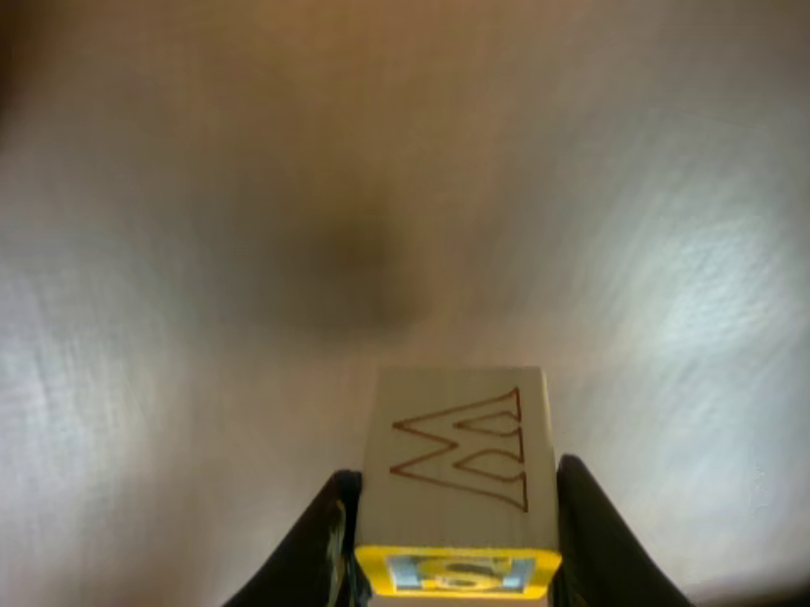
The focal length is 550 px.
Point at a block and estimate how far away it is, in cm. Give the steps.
Position in the image: (456, 508)
Opposite edges: (363, 483), (554, 483)
Size in the image = 554 - 363 = 191 px
Actual size ≈ 2.8 cm
Distance = focal length * actual size / size in the image = 550 * 2.8 / 191 = 8.1 cm
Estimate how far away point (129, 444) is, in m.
0.138
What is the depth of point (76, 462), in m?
0.139
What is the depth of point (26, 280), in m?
0.112
